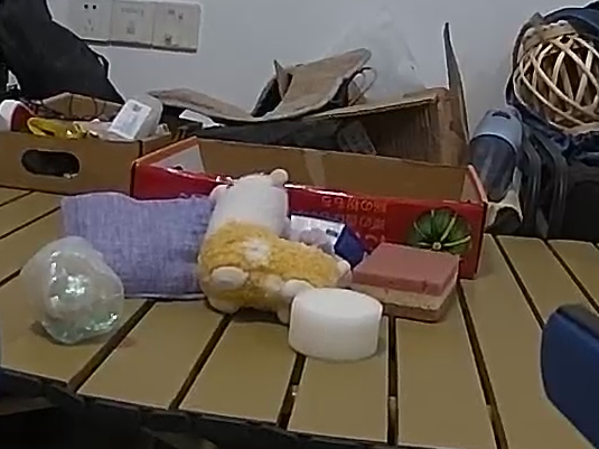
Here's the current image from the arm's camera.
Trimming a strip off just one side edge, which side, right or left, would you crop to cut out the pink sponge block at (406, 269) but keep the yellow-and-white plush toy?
right
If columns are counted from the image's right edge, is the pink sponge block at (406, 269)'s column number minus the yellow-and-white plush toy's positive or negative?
negative
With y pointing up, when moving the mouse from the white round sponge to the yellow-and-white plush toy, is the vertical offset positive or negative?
positive
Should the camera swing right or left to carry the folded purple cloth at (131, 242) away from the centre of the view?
right
